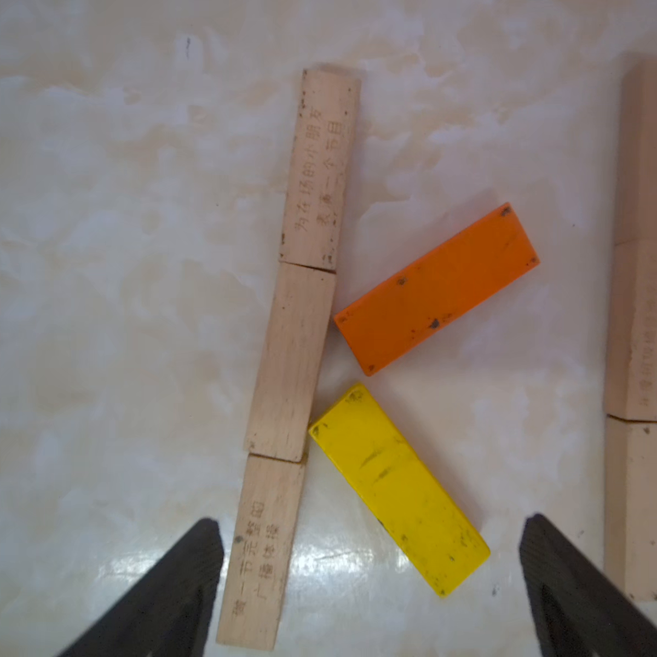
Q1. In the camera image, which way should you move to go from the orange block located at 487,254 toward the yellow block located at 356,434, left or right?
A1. Left

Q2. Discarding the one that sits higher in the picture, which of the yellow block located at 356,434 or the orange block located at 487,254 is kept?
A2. The yellow block

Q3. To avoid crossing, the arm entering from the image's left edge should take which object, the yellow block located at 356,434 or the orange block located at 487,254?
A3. The yellow block

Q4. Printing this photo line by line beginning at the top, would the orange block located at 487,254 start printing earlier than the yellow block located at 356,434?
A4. Yes

